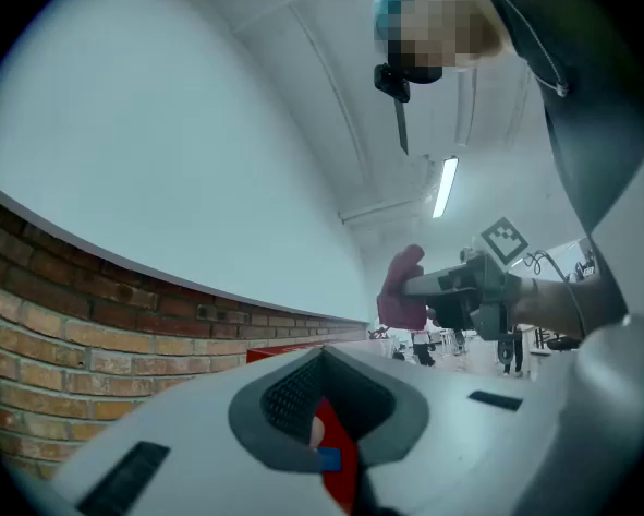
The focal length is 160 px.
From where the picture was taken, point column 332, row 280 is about 4.6 feet away.
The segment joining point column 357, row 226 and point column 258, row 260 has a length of 7.5 feet.
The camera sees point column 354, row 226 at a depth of 8.7 feet.
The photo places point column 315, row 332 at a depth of 3.8 feet.
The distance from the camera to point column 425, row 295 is 0.6 feet.
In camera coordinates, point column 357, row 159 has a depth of 5.8 feet.
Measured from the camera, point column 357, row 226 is 8.8 feet away.
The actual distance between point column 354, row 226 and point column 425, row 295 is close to 8.4 feet.
